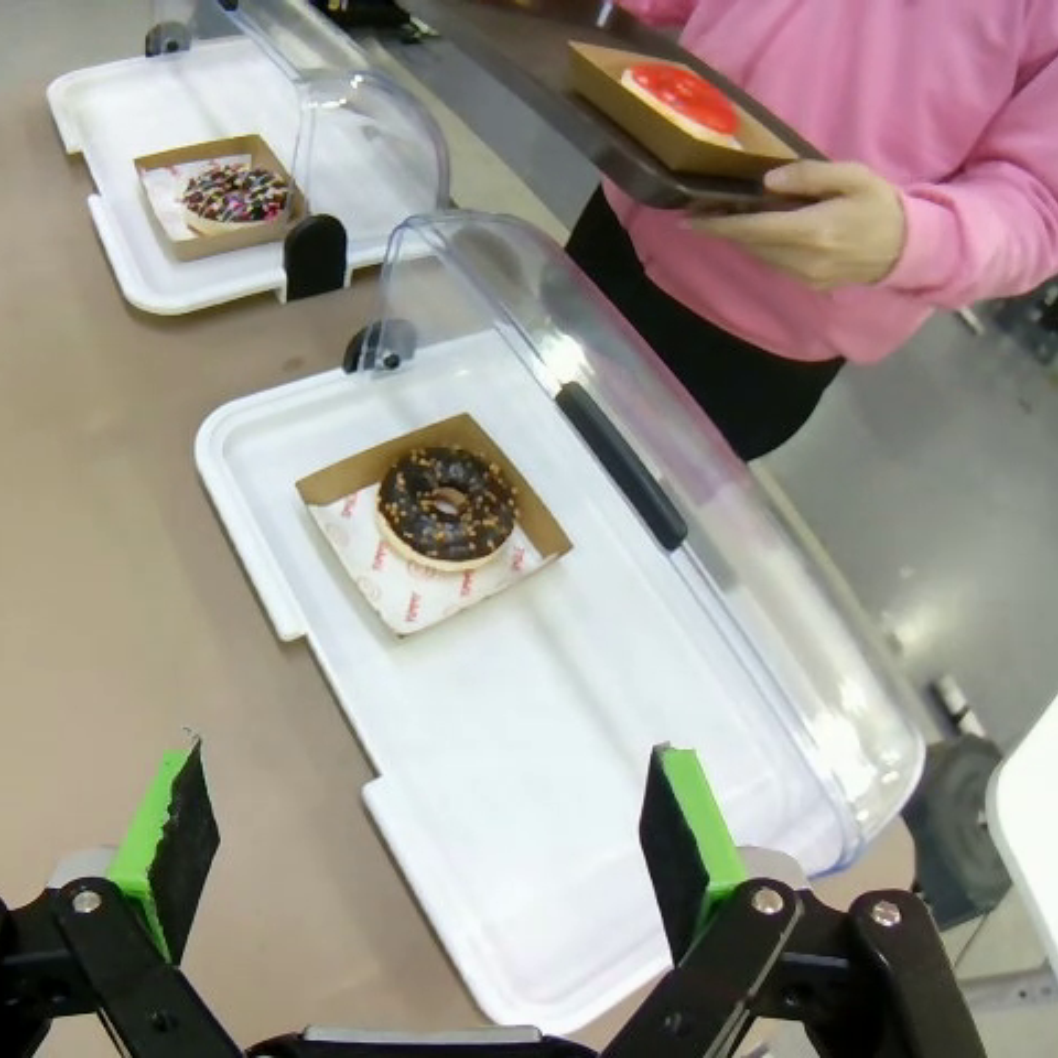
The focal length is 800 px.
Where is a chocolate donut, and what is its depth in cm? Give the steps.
Location: (446, 505)
Edges: (378, 509), (514, 509)
Span in the image = 514 - 378 = 136 px
Physical span ≈ 9.1 cm
Depth = focal length * physical span / span in the image = 800 * 9.1 / 136 = 53.5 cm
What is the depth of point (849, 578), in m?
1.811
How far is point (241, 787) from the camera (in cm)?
44.4
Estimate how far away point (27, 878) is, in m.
0.393
